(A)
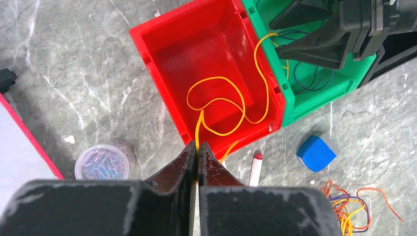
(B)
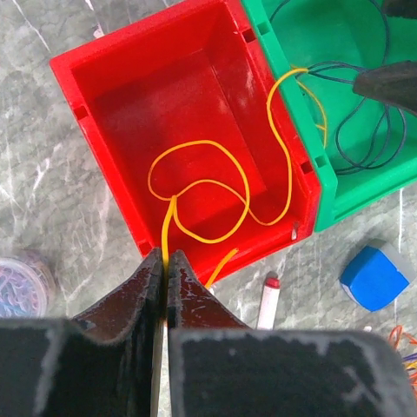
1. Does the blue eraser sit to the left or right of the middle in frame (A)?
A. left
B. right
B
